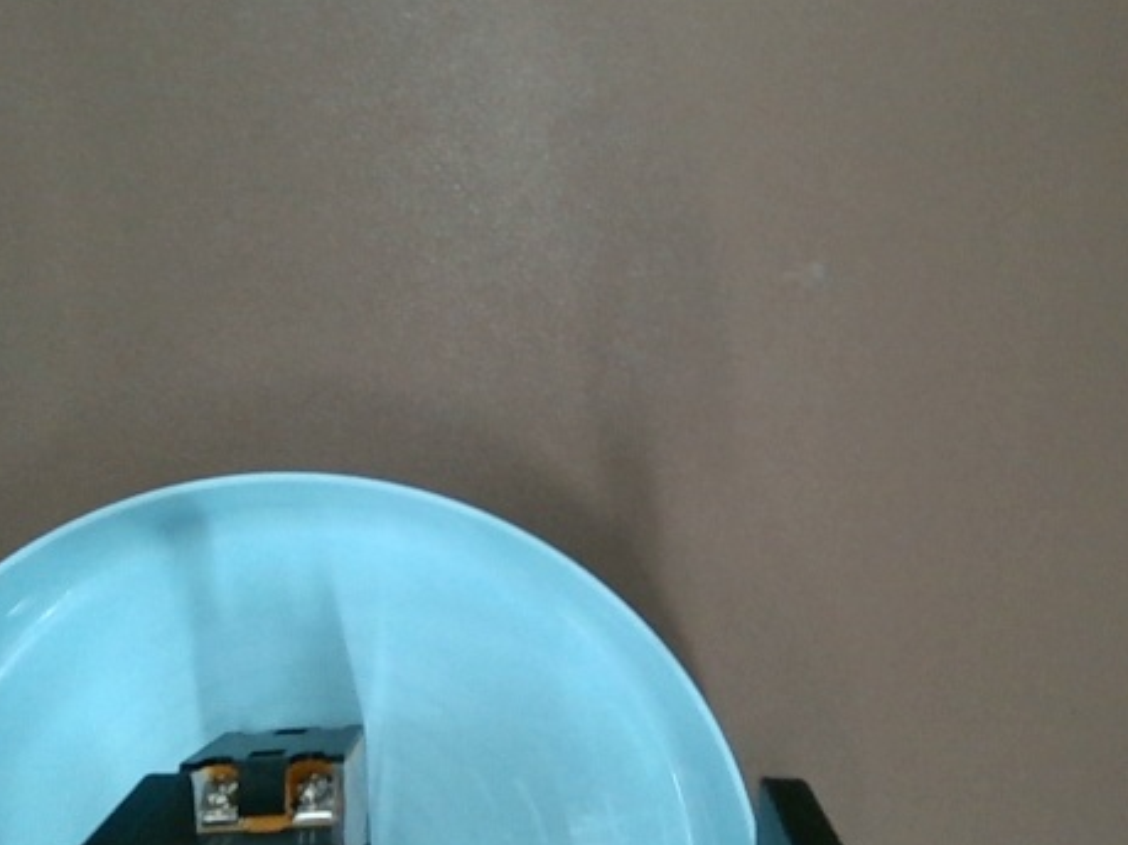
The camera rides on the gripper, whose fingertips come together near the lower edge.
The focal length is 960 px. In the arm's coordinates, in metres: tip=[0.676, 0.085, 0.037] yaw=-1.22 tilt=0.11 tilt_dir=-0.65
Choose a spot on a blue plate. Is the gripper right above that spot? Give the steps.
Blue plate: pixel (564, 829)
Spot straight below the gripper: (472, 760)
Error right in the image ~ 0.019 m
Error up in the image ~ -0.015 m
Image right, in the arm's axes = (cos(yaw), sin(yaw)) = (cos(-1.22), sin(-1.22)) = (0.344, -0.939)
Image up, in the arm's axes = (-sin(yaw), cos(yaw)) = (0.939, 0.344)
Move = error right * image right + error up * image up = 0.019 * (0.344, -0.939) + (-0.015) * (0.939, 0.344) = (-0.008, -0.023) m
Target = tip + move = (0.676, 0.085) + (-0.008, -0.023) = (0.668, 0.062) m
Distance to move = sqrt((-0.008)**2 + (-0.023)**2) = 0.024 m
Lined up (within 0.02 m)? 0.024 >= 0.02, so no
